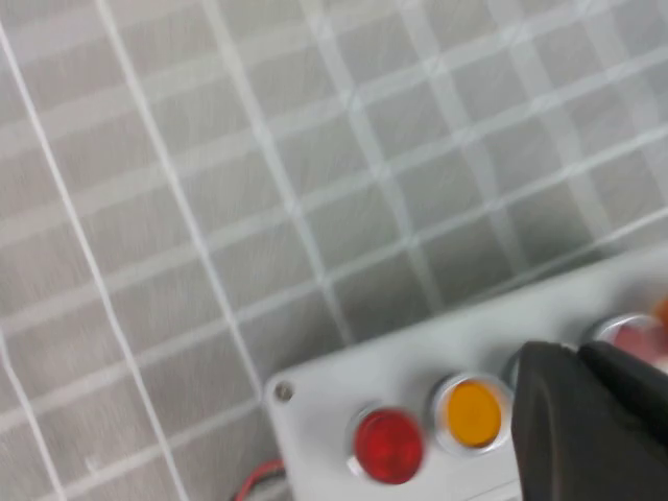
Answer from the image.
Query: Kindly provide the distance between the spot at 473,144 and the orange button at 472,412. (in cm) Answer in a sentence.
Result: They're about 15.9 cm apart.
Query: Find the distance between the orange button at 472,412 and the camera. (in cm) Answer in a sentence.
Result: The depth is 24.7 cm.
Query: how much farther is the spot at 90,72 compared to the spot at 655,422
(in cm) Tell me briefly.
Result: 24.9 cm more distance.
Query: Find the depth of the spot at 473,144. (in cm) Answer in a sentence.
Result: It's roughly 34.6 cm from the lens.
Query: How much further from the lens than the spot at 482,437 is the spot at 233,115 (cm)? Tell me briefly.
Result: 9.3 cm.
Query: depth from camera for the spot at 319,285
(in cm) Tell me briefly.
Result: Close to 32.6 cm.
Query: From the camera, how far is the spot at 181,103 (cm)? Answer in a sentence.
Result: It's roughly 33.6 cm from the lens.
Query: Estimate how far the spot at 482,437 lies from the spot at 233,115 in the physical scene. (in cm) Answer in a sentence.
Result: That's roughly 20.5 cm.
